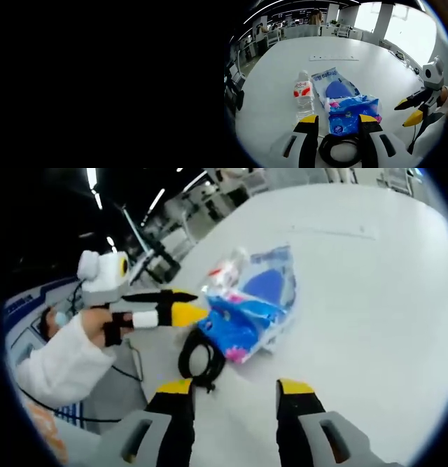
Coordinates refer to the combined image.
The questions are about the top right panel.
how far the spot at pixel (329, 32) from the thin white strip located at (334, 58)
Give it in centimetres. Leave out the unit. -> 281.6
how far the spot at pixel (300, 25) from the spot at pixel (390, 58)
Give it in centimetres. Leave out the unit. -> 119.0
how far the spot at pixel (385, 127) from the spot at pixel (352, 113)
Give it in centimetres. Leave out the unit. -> 13.9
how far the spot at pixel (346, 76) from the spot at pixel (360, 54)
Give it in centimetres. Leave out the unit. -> 31.3
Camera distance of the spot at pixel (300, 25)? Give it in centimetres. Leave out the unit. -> 63.9
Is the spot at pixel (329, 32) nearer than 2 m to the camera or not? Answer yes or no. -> No
